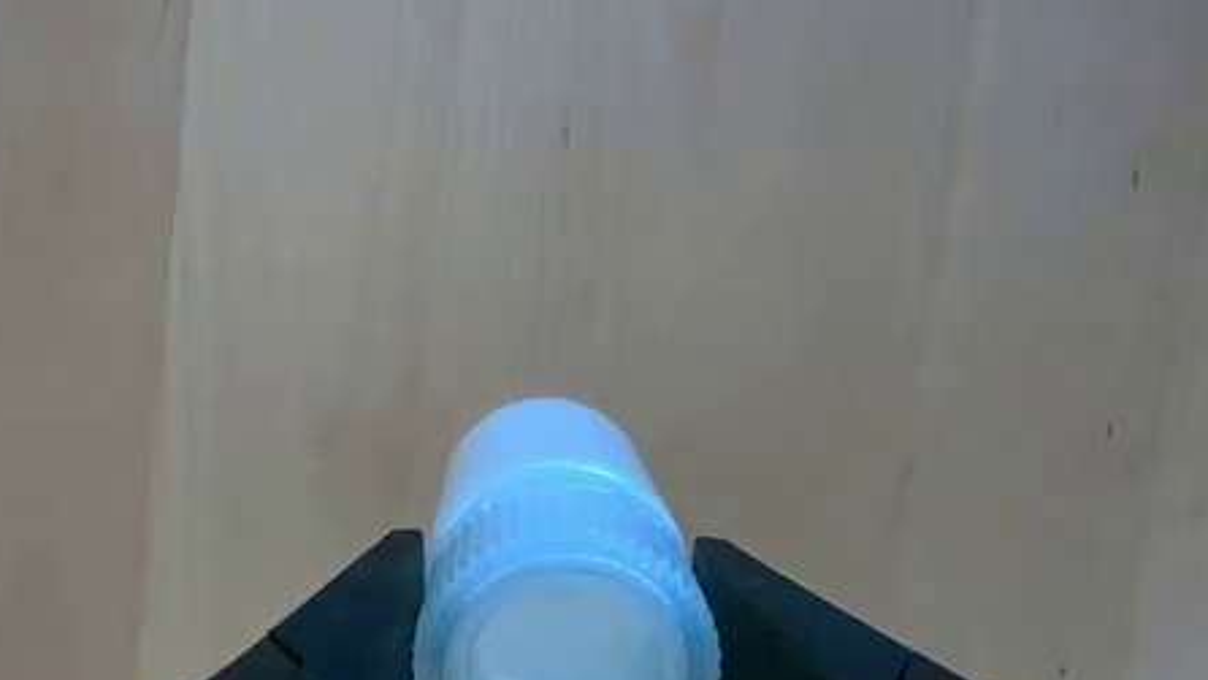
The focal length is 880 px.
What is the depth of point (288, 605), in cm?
16.4
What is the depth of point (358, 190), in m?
0.158
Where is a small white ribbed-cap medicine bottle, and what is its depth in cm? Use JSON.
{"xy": [567, 648], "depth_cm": 8.3}
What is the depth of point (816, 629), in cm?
7.8
